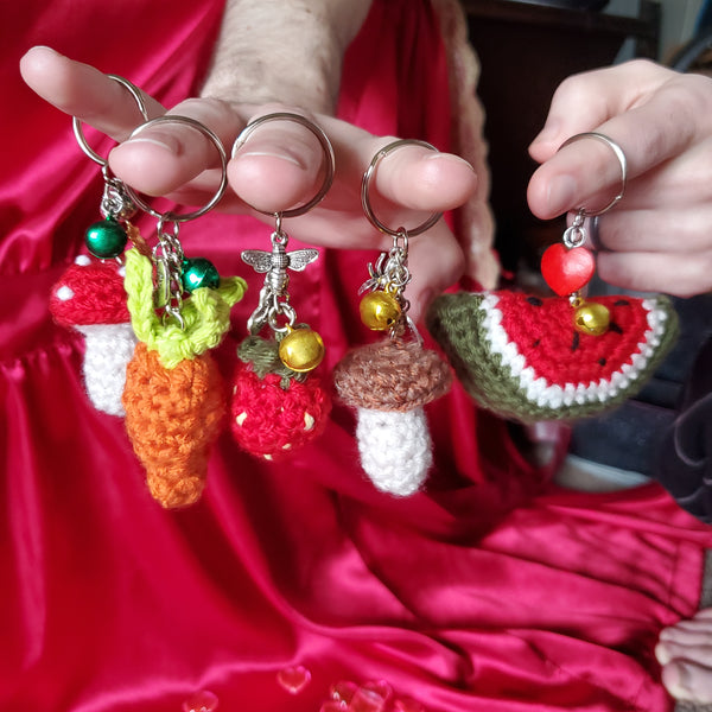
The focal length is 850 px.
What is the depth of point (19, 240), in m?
0.249
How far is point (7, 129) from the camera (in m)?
0.244
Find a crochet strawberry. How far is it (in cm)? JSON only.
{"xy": [274, 402], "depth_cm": 19.0}
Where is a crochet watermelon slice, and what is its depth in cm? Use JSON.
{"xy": [551, 351], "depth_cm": 20.6}
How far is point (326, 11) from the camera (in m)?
0.280
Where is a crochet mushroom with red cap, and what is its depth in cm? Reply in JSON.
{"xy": [97, 325], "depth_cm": 20.7}
